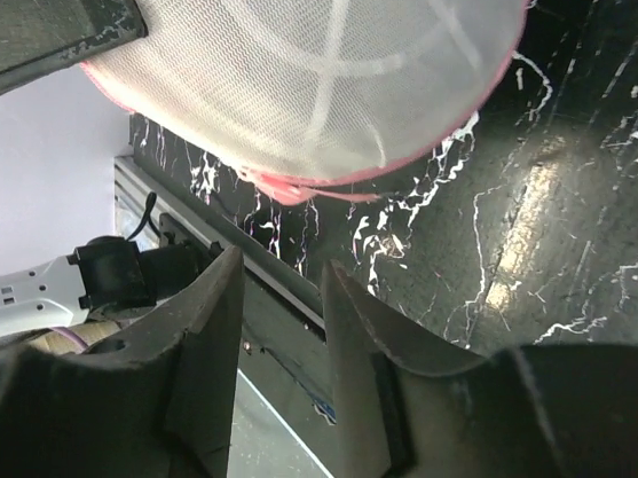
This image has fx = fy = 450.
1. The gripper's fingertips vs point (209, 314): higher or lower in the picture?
higher
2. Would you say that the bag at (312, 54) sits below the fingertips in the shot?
no
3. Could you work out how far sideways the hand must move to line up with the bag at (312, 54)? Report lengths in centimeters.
right: 1.0 centimeters
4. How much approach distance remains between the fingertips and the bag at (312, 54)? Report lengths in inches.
1.2 inches
